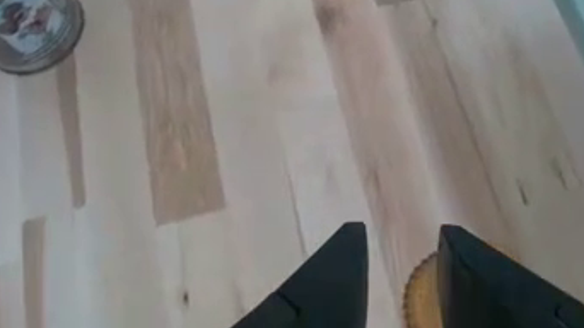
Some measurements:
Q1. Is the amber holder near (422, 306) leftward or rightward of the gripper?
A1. right

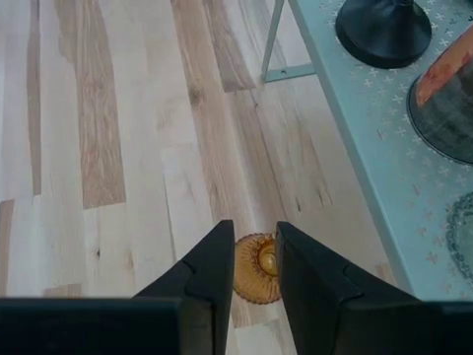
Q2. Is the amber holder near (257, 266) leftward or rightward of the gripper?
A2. right

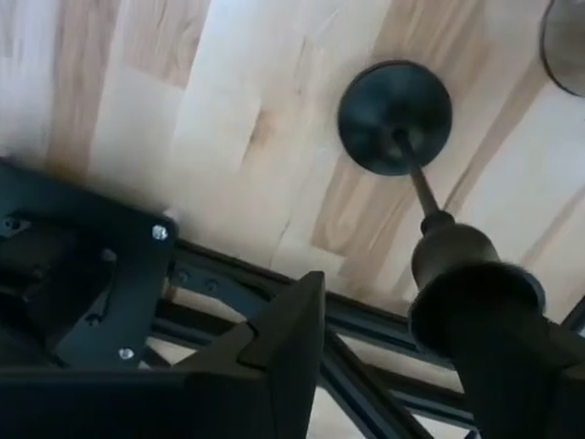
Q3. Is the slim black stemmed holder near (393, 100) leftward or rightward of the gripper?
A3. right

